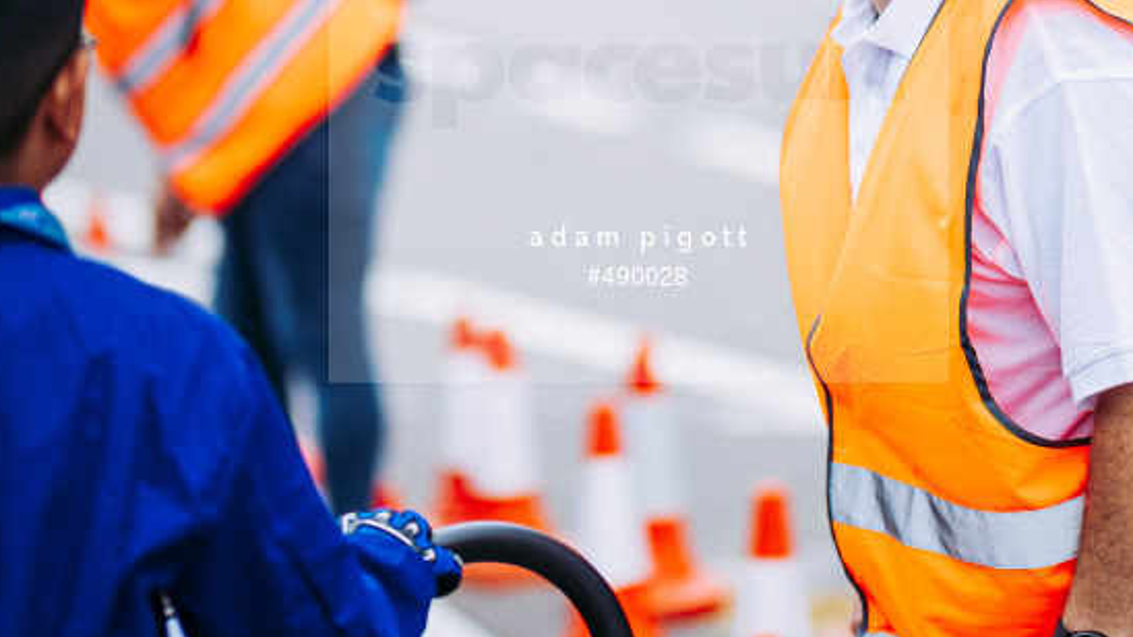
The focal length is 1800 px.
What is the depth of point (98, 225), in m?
6.85
